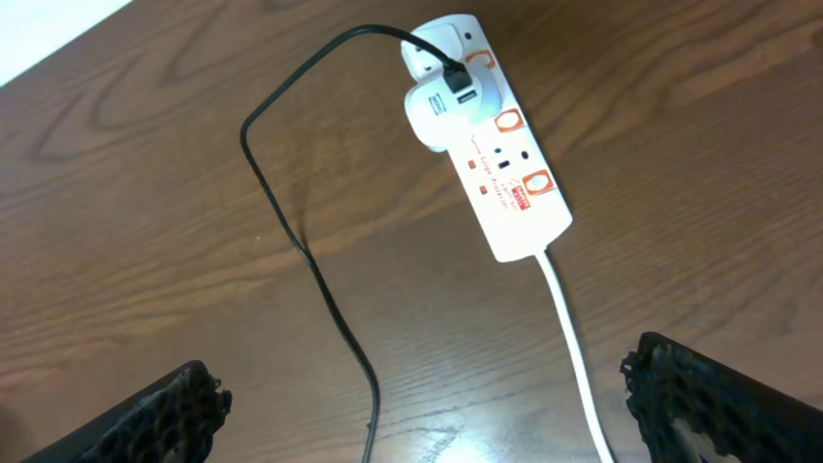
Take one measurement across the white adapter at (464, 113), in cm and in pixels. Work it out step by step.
Actual size ≈ 20.4 cm
Endpoints: (423, 26), (532, 255)
Apparent size = √((532 − 423)² + (255 − 26)²) = 254 px
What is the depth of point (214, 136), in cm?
41.8
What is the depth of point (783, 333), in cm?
29.2
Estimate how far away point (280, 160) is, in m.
0.397
